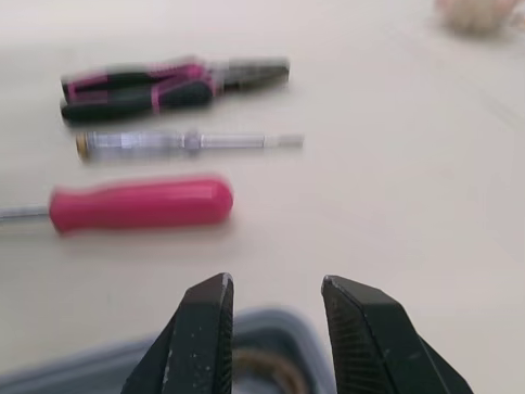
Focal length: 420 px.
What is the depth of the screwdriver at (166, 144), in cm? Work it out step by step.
Real span ≈ 13.7 cm
Endpoints: (77, 145), (302, 143)
Span in the image = √((302 − 77)² + (145 − 143)²) = 225 px
Distance = focal length × real span ÷ span in the image = 420 × 13.7 ÷ 225 = 25.6 cm
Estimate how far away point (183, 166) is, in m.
0.246
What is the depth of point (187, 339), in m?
0.070
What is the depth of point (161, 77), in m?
0.279
